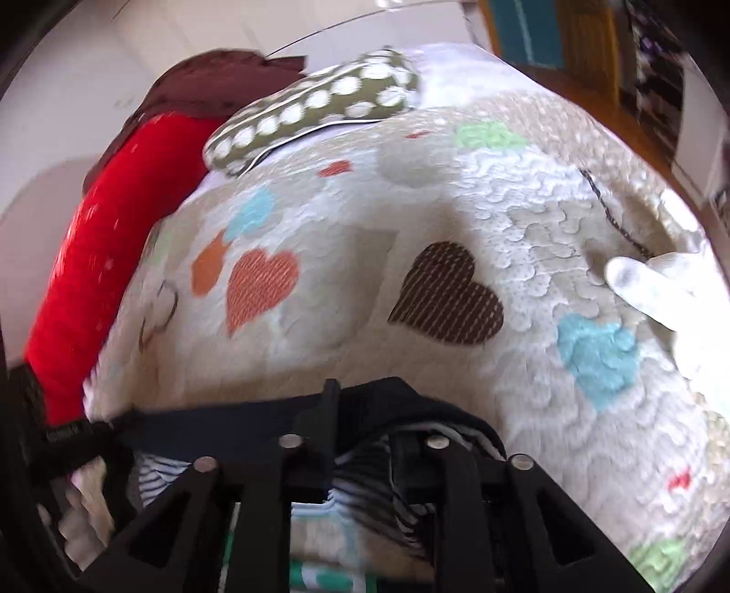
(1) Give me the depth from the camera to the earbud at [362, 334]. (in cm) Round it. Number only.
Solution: not in this picture
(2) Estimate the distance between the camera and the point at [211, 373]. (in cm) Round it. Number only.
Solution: 22
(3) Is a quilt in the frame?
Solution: yes
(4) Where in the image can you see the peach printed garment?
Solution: not in this picture
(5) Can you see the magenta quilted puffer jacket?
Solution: no
